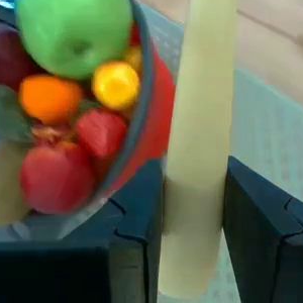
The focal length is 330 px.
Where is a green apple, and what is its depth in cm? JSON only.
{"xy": [74, 14], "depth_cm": 19.6}
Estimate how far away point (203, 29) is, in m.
0.10
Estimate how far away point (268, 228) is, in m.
0.07
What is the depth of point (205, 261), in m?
0.09
